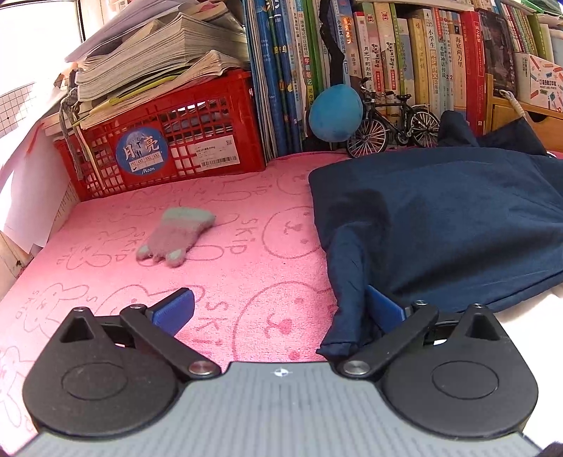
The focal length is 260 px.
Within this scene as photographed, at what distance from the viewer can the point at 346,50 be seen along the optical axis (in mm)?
294

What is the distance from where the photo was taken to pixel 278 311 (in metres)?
0.157

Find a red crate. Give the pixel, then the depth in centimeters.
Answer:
(158, 148), 34.4 centimeters

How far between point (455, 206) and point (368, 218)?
0.064m

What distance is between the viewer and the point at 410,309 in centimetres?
9.5

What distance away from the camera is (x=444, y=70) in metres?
0.293

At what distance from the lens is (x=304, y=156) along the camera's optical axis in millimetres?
349

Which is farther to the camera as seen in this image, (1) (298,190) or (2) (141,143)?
(2) (141,143)

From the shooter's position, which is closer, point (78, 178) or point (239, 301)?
point (239, 301)

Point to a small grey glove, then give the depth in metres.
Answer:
(176, 236), 0.231 metres

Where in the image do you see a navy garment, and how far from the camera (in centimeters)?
(440,225), 14.6 centimeters

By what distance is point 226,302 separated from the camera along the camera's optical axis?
0.558 ft

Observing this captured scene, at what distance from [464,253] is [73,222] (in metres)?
0.498

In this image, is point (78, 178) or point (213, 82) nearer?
point (213, 82)

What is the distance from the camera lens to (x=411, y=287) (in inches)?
5.29

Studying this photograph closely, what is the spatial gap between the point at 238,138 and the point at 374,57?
0.228m

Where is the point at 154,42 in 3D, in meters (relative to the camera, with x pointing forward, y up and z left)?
(0.218, 0.210, 0.144)

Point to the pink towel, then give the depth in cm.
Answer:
(246, 281), 18.3 cm

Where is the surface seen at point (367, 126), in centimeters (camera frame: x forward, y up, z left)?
(31.8, 13.4, -11.4)

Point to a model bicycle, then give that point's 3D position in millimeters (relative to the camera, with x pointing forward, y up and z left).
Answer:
(391,123), at (318, 141, -150)

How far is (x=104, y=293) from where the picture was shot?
19.2cm

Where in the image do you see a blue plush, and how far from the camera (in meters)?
(336, 113), 0.289 meters

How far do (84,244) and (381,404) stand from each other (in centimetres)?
35.9
